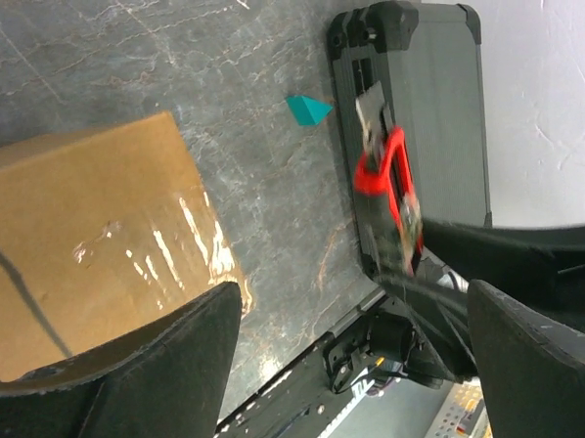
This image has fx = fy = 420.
Moving the box located at column 80, row 241 toward the teal block located at column 311, row 109: is that a move to the left or to the right in this view?
A: left
B: right
-> B
The teal block located at column 311, row 109 is where the box located at column 80, row 241 needs to go. Does it have to move closer to the camera or farther from the camera?
A: farther
B: closer
-> A
What vertical direction in the picture is the box located at column 80, row 241 from the teal block located at column 311, row 109, up or down?
A: up
B: down
-> B
